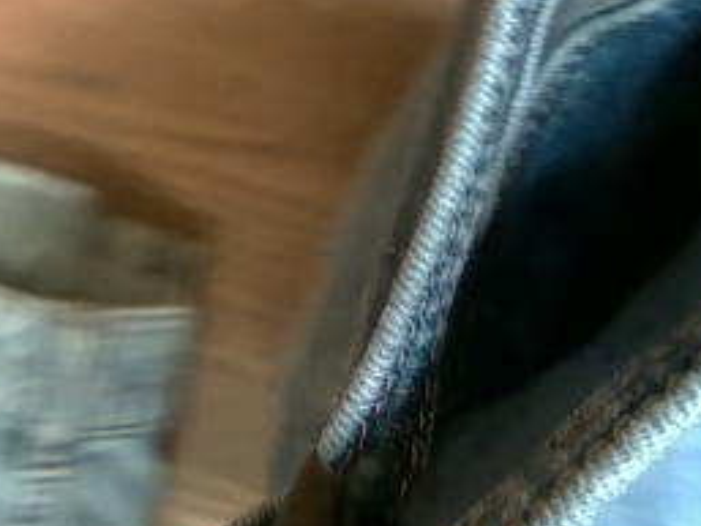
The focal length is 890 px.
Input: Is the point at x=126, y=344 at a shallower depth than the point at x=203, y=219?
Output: Yes.
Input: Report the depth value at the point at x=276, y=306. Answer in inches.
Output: ~13.1 in.
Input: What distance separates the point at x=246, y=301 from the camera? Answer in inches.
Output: ~13.0 in.
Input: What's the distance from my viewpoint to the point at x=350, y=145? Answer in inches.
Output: ~13.2 in.
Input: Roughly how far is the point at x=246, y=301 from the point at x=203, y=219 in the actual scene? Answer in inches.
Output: ~1.3 in.
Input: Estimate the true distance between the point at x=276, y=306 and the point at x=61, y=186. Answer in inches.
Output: ~3.4 in.
